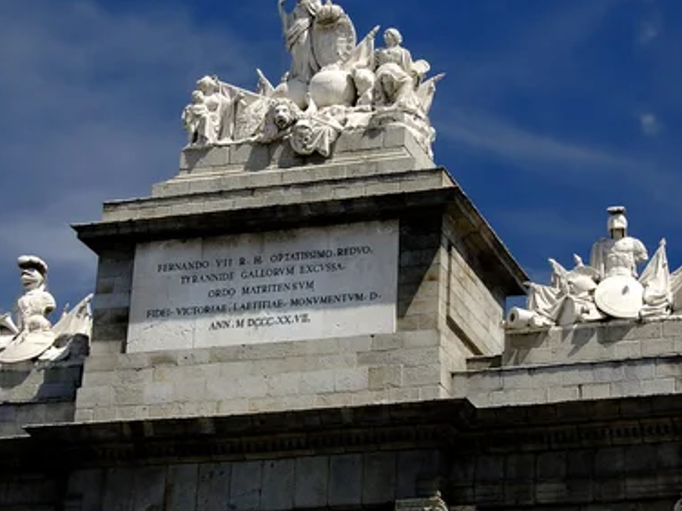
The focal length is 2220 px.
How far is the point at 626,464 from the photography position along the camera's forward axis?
27.4m

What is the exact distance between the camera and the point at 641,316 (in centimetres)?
2846

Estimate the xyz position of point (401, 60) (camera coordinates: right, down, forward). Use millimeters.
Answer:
(844, -2709, 30873)

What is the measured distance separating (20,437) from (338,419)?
471cm

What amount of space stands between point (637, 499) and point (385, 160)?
589cm

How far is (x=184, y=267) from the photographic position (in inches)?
1193

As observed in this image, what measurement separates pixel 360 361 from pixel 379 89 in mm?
4291

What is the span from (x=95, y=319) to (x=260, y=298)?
2443mm

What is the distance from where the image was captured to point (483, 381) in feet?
92.9

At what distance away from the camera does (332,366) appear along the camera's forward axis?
2873cm

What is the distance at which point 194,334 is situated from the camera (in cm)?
2974

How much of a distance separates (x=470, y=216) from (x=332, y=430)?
359cm

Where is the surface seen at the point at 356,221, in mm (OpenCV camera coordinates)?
(206, -448, 29617)

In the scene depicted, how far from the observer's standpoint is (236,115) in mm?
31562

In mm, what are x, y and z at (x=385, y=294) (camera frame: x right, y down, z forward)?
(581, 510, 29021)

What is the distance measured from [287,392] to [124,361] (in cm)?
249

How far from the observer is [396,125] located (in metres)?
30.3

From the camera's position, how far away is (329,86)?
1224 inches
